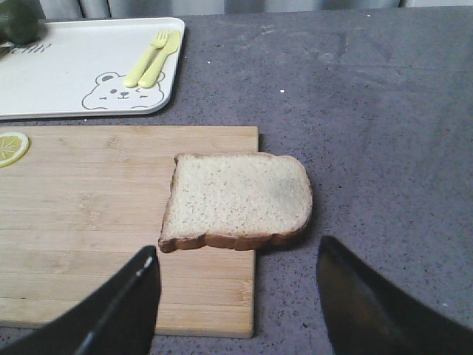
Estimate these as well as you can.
L/R of the cutting board located at column 84, row 196 w.r.t. gripper: left
TCP approach offset of the cutting board located at column 84, row 196: 242mm
fingertips → the bread located at column 240, row 201: 224mm
